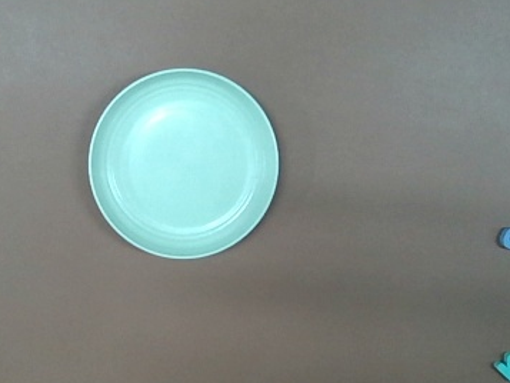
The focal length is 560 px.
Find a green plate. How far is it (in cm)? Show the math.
Position in the image: (183, 146)
Edge pixels: (89, 163), (277, 163)
Size in pixels = 277 - 89 = 188 px
True size ~ 19.9 cm
Distance = focal length * true size / size in pixels = 560 * 19.9 / 188 = 59.3 cm
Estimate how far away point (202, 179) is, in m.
0.607
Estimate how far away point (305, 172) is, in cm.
60.8
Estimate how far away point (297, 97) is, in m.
0.589
